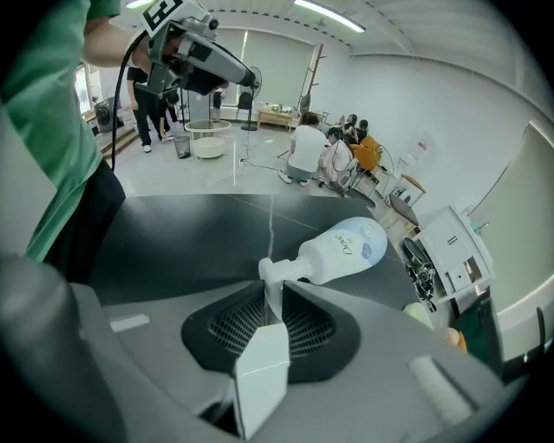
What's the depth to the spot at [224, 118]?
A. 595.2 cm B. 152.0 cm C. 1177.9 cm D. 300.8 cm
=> D
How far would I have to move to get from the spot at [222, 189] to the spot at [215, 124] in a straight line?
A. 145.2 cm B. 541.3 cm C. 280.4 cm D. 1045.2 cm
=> A
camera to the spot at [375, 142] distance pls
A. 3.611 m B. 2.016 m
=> B
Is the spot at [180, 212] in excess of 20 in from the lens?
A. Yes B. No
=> B
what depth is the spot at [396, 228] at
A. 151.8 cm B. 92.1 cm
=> A
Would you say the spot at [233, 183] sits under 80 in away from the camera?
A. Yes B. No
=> A
